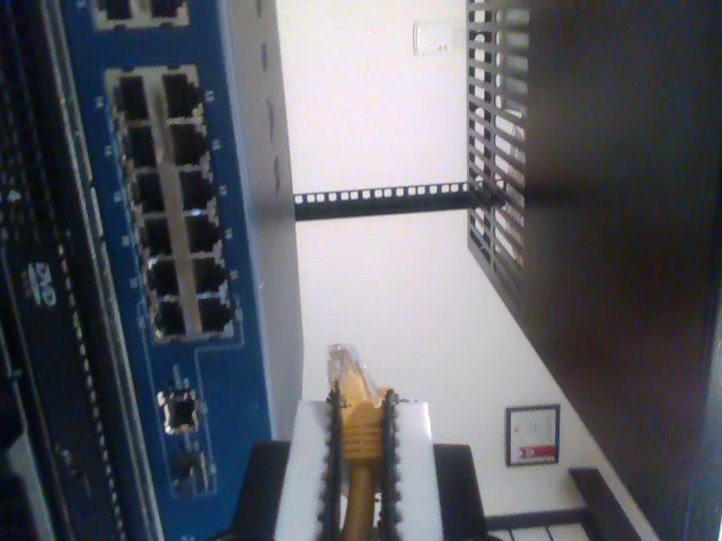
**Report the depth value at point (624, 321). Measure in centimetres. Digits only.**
30.2

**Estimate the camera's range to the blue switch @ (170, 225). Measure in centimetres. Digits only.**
21.3

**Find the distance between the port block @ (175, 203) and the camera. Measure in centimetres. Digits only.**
21.0

